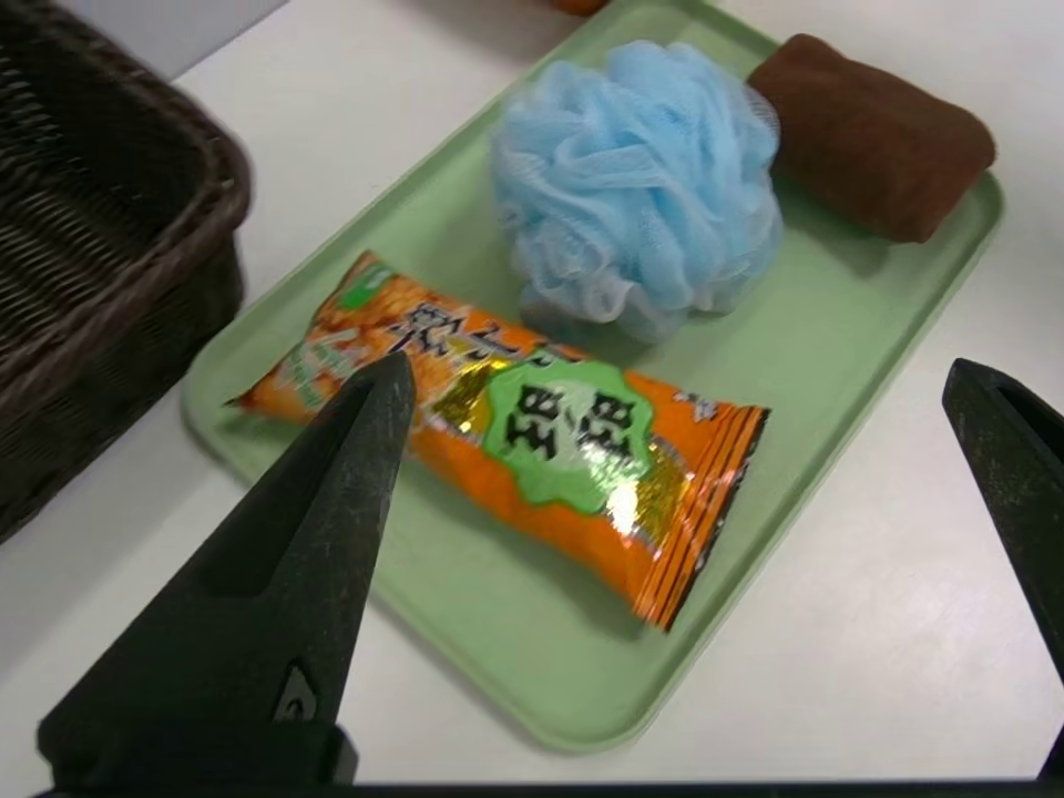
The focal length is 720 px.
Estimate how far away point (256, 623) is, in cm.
7.1
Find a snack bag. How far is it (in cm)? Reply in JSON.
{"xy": [596, 456], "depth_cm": 29.0}
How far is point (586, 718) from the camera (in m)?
0.295
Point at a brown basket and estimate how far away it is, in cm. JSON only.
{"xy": [79, 173], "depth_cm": 37.3}
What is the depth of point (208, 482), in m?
0.331
